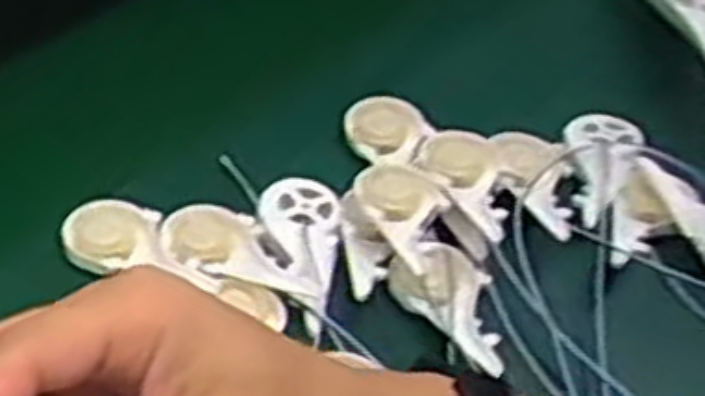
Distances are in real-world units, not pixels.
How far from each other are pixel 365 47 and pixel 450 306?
522 millimetres

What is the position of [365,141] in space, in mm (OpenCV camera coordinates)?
(7, -32, 708)

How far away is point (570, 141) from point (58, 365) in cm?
46.4

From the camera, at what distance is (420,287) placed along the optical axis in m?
0.62

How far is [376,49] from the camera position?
1.11 m

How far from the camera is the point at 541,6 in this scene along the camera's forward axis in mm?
1021

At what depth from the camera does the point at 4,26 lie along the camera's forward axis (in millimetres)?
2279

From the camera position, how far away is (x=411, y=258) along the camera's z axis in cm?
59.6

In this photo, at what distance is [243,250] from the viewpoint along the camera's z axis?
2.050 feet

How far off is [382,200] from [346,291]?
5.5 cm

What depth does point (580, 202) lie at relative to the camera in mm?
683

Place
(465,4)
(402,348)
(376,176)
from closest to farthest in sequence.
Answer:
(402,348), (376,176), (465,4)

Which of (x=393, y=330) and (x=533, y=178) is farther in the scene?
(x=533, y=178)

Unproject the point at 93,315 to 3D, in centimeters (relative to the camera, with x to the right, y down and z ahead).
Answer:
(-6.4, 2.9, 30.1)

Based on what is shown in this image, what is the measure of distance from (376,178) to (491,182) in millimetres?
62

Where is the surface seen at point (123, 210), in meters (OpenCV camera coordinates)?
(-0.118, 0.006, 0.628)

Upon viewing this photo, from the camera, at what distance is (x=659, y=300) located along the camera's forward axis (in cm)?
62.8

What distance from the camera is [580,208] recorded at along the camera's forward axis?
0.68m

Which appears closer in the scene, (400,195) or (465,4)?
(400,195)

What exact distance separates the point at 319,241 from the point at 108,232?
0.11 metres

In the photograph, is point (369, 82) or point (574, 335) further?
point (369, 82)

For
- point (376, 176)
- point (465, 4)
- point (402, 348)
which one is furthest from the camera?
point (465, 4)

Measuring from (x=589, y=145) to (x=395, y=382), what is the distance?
14.51 inches
